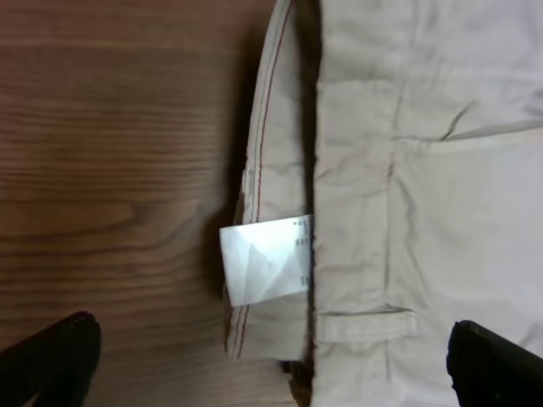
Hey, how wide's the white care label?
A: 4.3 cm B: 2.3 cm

A

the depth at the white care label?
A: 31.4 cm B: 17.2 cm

B

